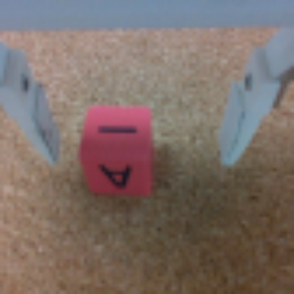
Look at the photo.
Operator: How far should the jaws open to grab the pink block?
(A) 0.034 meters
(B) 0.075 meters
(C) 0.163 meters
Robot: (A)
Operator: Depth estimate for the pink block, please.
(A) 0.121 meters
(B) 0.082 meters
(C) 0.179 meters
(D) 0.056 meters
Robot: (C)
